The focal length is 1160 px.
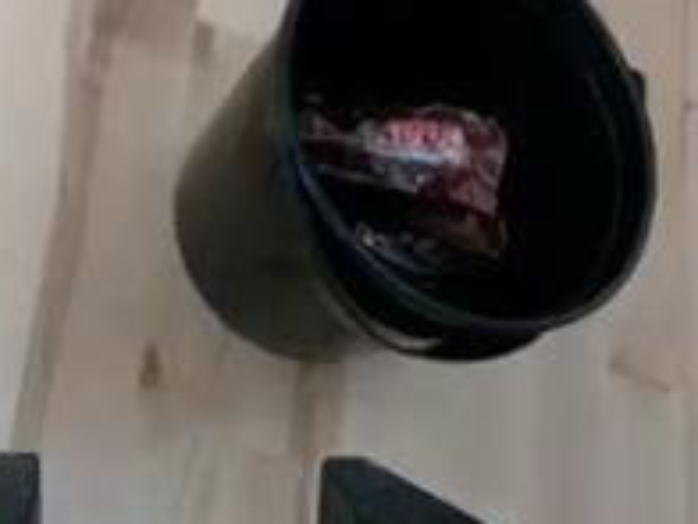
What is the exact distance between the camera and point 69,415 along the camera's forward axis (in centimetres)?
40.5

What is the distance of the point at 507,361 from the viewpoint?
52.0cm

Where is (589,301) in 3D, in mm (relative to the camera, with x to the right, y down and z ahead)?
(73, 13, 395)

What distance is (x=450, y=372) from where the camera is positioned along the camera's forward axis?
503mm

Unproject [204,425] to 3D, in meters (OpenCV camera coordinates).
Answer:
(-0.055, 0.062, 0.433)

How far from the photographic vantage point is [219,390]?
441 millimetres

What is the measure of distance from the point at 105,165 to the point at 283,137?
12.2 cm

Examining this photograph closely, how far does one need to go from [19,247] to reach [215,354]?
8.6 centimetres

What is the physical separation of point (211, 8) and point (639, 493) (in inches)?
10.99

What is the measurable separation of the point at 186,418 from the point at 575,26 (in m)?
0.20

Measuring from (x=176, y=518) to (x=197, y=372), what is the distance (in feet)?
0.18

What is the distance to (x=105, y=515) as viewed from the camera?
401mm

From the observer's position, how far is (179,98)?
1.547 ft

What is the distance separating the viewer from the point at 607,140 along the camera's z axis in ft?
1.45

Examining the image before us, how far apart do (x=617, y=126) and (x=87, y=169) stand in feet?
0.63

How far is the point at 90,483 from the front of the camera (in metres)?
0.40

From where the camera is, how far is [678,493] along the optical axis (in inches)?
21.60

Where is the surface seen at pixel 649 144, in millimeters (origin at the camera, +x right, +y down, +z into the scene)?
(99, -40, 431)
